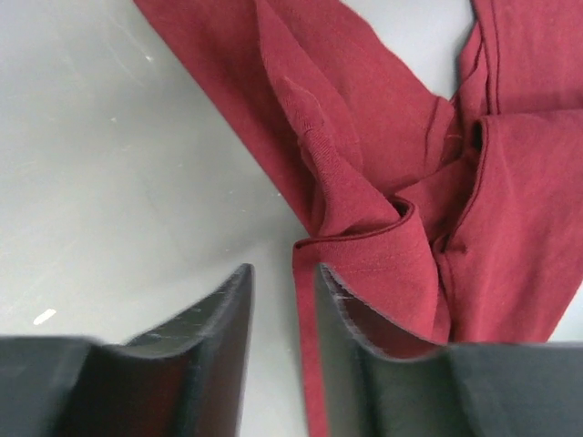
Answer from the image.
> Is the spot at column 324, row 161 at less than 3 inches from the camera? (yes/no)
no
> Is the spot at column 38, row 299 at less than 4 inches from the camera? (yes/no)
no
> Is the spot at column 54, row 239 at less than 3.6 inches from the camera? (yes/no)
no
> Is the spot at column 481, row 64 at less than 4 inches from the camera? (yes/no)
no
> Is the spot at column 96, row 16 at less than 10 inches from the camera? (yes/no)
yes
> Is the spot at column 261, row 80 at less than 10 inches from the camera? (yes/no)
yes
